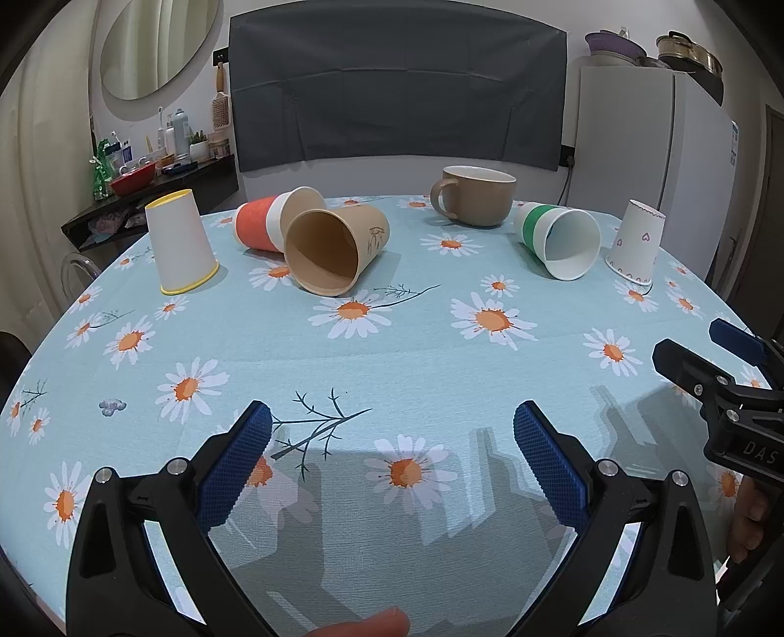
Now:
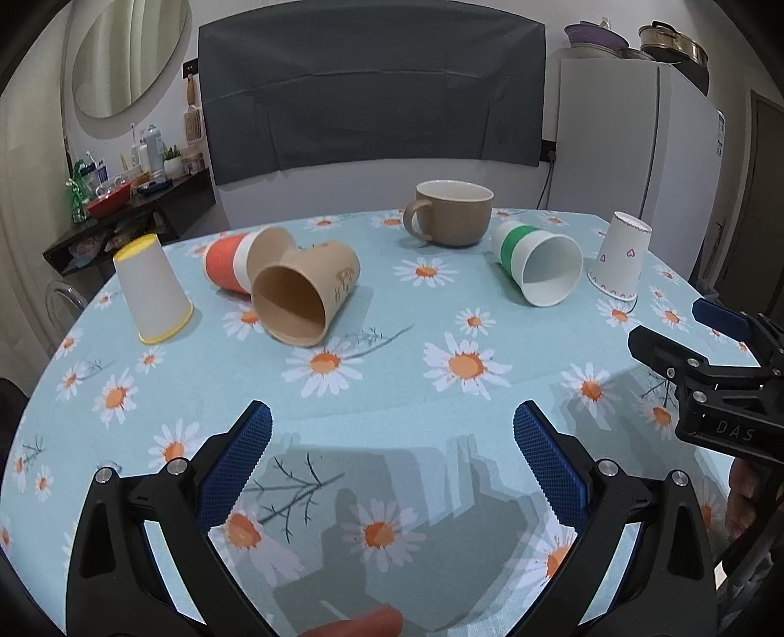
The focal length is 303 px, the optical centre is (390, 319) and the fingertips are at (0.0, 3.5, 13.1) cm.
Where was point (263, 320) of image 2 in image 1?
[293, 272]
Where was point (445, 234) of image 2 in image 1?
[470, 214]
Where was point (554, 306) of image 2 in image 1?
[574, 280]
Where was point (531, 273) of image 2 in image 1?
[552, 248]
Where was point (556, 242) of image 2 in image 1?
[575, 216]
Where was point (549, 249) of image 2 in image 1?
[569, 224]
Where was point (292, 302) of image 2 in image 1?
[322, 255]
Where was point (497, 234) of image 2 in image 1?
[519, 215]
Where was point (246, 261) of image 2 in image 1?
[279, 216]
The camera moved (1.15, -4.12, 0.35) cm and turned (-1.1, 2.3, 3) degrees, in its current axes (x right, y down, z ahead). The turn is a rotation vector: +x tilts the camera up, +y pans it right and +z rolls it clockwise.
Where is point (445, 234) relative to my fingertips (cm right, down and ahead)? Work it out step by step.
Same point in image 1: (470, 214)
Lens distortion: too large to triangulate
Estimated depth ≈ 34.9 cm
Right of the camera ≈ 6.6 cm
Down from the camera ≈ -10.1 cm
Offset = (right, down, depth) - fingertips = (6.6, -10.1, 34.9) - (0.0, 3.5, 13.1) = (6.6, -13.6, 21.8) cm
If I closed now, would that point be between the fingertips? no
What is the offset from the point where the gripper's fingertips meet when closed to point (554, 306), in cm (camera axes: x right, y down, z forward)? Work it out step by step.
Same point in image 1: (574, 280)
Lens distortion: too large to triangulate
Estimated depth ≈ 27.1 cm
Right of the camera ≈ 16.4 cm
Down from the camera ≈ -1.3 cm
Offset = (right, down, depth) - fingertips = (16.4, -1.3, 27.1) - (0.0, 3.5, 13.1) = (16.4, -4.8, 14.0) cm
If I closed now, would that point be between the fingertips? no
